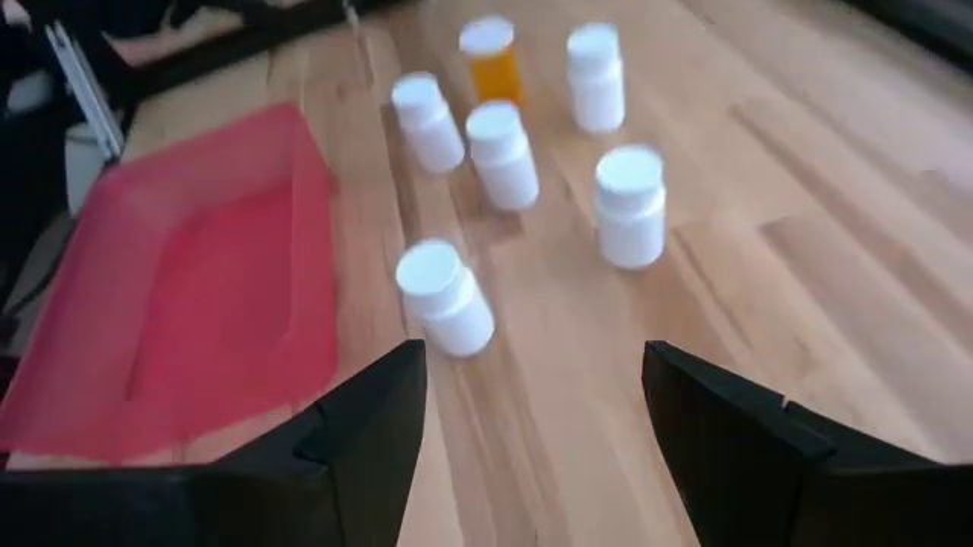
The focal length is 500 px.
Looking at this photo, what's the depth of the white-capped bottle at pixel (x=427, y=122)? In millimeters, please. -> 373
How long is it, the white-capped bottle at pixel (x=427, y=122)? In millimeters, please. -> 78
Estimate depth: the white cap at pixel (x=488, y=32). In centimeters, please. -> 40.0
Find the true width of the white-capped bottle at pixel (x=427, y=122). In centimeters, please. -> 3.7
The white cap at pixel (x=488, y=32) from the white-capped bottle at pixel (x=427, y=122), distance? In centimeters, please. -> 9.7
